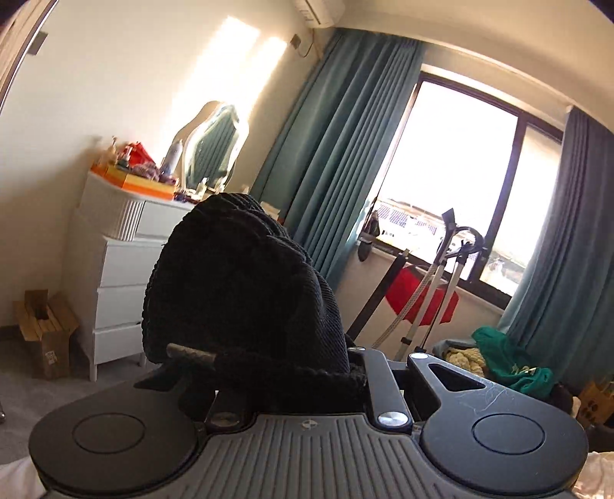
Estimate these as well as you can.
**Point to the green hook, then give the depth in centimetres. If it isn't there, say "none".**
none

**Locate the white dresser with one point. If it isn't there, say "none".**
<123, 269>

